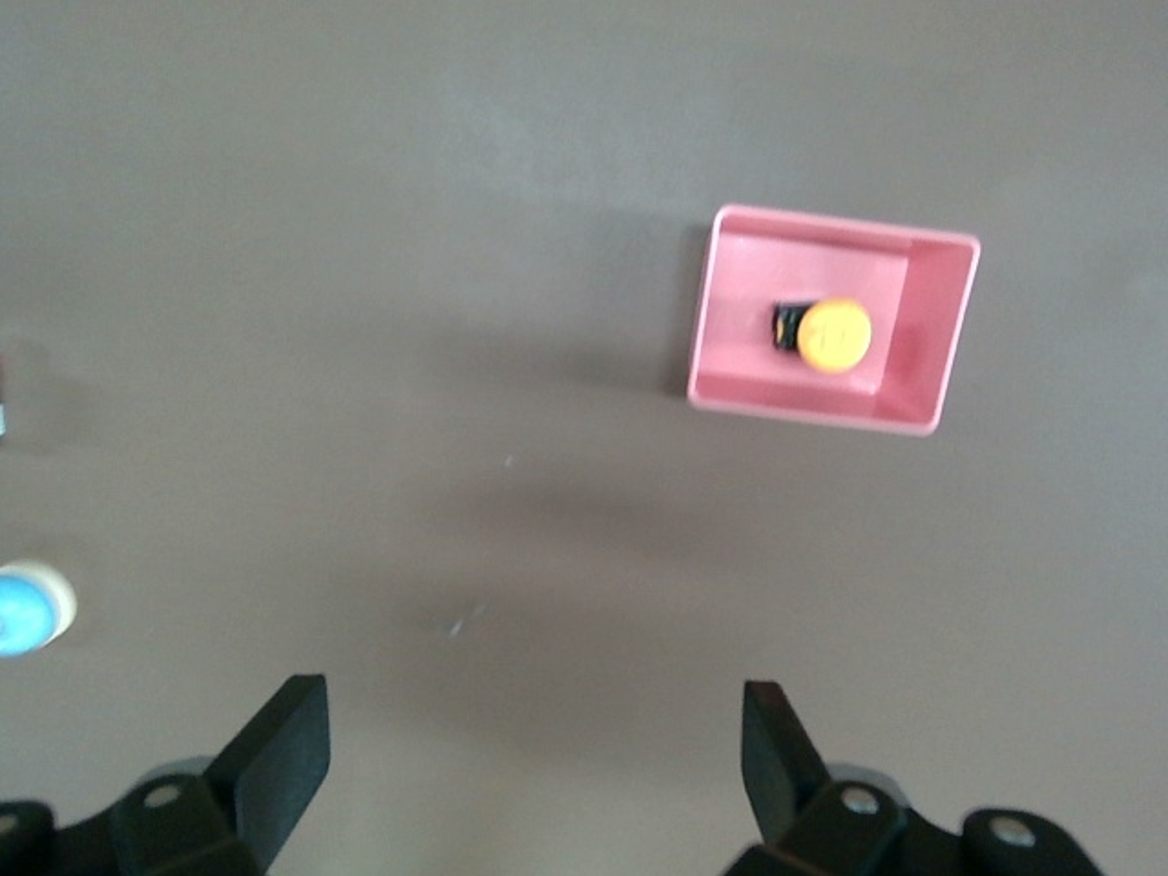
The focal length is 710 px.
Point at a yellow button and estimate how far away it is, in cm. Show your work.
Location: (836, 327)
Opposite edges: (834, 300), (834, 373)
Size in the image = 373 − 300 = 73 px
Actual size ≈ 3.9 cm
Distance = focal length × actual size ÷ size in the image = 710 × 3.9 ÷ 73 = 37.9 cm
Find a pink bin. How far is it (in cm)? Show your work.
Location: (909, 274)
Opposite edges: (700, 304), (957, 337)
Size in the image = √((957 − 700)² + (337 − 304)²) = 259 px
Actual size ≈ 15.1 cm
Distance = focal length × actual size ÷ size in the image = 710 × 15.1 ÷ 259 = 41.4 cm
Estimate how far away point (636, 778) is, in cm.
54.4
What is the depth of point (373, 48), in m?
0.418
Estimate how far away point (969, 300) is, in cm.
45.1
